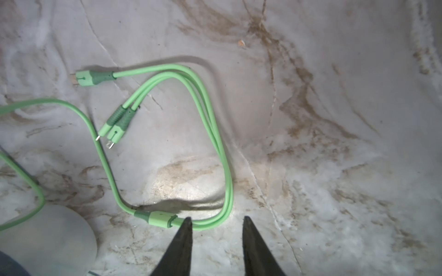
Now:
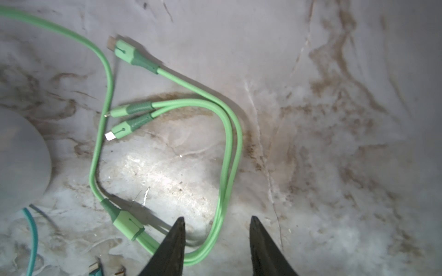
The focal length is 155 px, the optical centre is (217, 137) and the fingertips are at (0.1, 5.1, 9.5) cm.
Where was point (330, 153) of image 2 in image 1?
[319, 180]
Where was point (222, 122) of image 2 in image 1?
[222, 176]
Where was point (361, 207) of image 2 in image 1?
[358, 218]
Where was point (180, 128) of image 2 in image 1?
[189, 188]
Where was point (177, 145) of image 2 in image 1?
[190, 201]
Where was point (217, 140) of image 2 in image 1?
[222, 190]
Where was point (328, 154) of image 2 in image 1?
[318, 181]
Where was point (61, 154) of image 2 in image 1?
[100, 227]
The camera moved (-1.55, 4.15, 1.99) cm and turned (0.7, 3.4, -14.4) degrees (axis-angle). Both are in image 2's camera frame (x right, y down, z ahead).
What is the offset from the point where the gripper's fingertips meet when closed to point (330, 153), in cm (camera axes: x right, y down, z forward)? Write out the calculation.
Match in image 1: (319, 180)
Lens distortion: small
Without the rotation = (319, 180) rotated by (-0.7, -3.4, 14.4) degrees = (293, 203)
Shift in y = 203 − 153 = 50 px
Pixels from centre = 203 − 137 = 66 px
Depth = (focal length × move down − pixels from centre × move ahead) / shift = (155 × 4.15 − 66 × 1.99) / 50 = (643.25 − 131.34) / 50 = 511.91 / 50 = 10.2 cm
Right of the camera = (x − centre x) × depth / focal length = (330 − 217) × 10.2 / 155 = 7.4 cm
Down from the camera = (y − centre y) × depth / focal length = (153 − 137) × 10.2 / 155 = 1.1 cm
Offset = (right, down, depth) − fingertips = (7.4, 1.1, 10.2) − (0.1, 5.1, 9.5) = (7.3, -4.0, 0.7) cm
Between the fingers? no
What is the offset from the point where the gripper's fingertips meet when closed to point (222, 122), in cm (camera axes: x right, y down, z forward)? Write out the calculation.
Match in image 1: (222, 176)
Lens distortion: small, but non-square pixels can throw off triangulation
Estimated depth ≈ 11.1 cm
Right of the camera = (x − centre x) × depth / focal length = (222 − 217) × 11.1 / 155 = 0.4 cm
Down from the camera = (y − centre y) × depth / focal length = (122 − 137) × 11.1 / 155 = -1.1 cm
Offset = (right, down, depth) − fingertips = (0.4, -1.1, 11.1) − (0.1, 5.1, 9.5) = (0.3, -6.2, 1.6) cm
Between the fingers? no
